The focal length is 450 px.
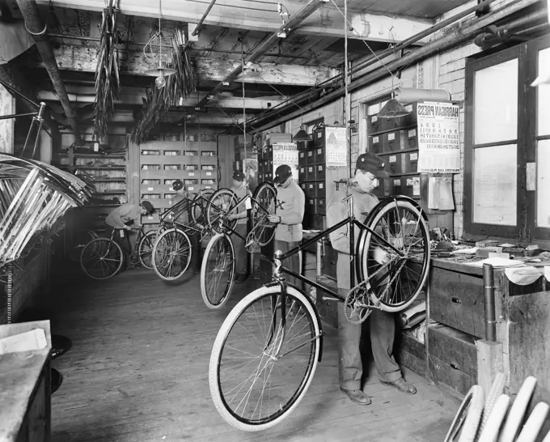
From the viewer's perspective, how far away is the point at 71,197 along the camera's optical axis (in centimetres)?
309

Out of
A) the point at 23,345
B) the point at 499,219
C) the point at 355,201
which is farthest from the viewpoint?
the point at 499,219

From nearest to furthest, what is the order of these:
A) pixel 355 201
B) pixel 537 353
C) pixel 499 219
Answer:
pixel 537 353 < pixel 355 201 < pixel 499 219

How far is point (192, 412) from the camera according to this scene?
2.86 metres

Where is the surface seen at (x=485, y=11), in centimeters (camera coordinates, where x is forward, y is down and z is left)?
(375, -176, -177)

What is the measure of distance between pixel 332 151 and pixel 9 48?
3.69 m

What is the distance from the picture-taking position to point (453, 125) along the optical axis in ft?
13.7

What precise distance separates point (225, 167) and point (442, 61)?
6.71 metres

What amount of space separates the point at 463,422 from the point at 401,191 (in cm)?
294

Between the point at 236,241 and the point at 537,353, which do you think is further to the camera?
the point at 236,241

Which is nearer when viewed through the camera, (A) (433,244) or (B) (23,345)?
(B) (23,345)

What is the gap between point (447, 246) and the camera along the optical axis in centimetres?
344

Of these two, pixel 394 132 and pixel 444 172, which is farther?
pixel 394 132

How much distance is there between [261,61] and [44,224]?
417 cm

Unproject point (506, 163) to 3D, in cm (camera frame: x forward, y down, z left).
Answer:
(378, -48, -197)

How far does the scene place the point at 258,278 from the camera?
23.5 ft

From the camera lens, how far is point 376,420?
275 cm

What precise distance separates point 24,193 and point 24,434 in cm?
171

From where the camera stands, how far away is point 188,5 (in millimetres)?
4047

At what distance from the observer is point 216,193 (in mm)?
6305

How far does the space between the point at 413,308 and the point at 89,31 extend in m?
4.62

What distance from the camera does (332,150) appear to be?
5.81 metres

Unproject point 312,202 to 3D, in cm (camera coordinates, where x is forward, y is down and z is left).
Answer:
(680, -28, -57)
